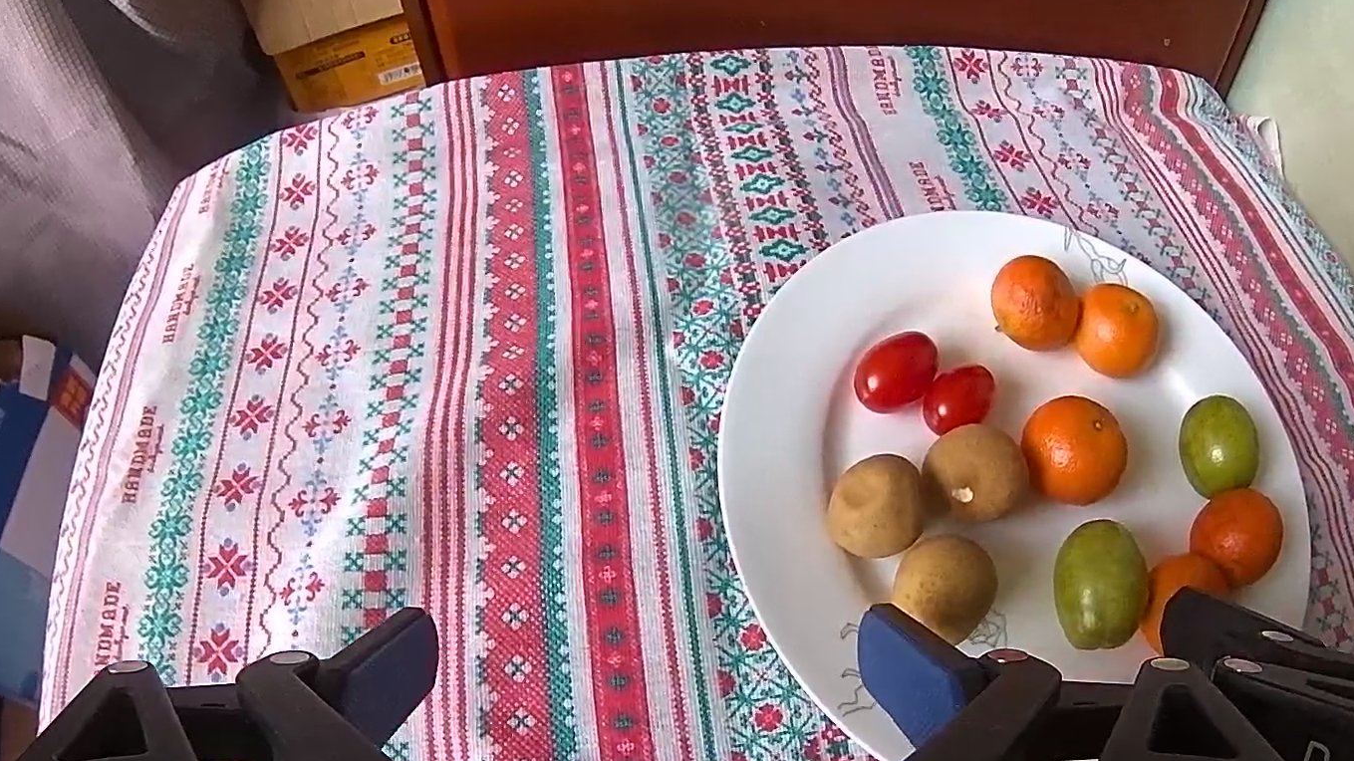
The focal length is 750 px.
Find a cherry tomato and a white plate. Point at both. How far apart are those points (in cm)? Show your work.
Cherry tomato: at (895, 373), depth ≈ 20.8 cm
White plate: at (795, 426), depth ≈ 21.2 cm
Offset across the image ≈ 3.3 cm
Depth offset = 21.2 - 20.8 = 0.4 cm
Total distance = √(offset across the image² + depth offset²) = √(3.3² + 0.4²) = 3.3 cm
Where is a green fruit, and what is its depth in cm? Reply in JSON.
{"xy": [1099, 570], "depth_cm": 16.6}
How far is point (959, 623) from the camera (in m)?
0.171
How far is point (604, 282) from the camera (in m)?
0.254
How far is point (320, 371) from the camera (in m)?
0.247
